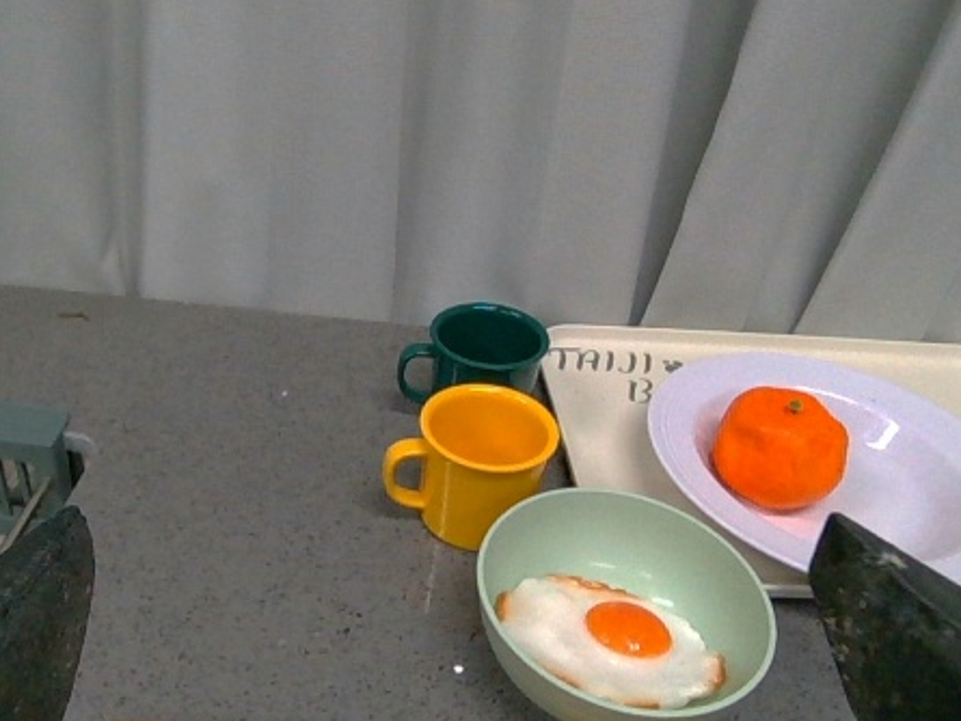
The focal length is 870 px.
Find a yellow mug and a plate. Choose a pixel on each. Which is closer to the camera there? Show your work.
Yellow mug: pixel (476, 482), depth ≈ 45.6 cm
Plate: pixel (931, 486), depth ≈ 55.0 cm
Comparison: 45.6 < 55.0
Closer to the camera: yellow mug
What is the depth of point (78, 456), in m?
0.567
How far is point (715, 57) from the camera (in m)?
0.584
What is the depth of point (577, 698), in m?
0.350
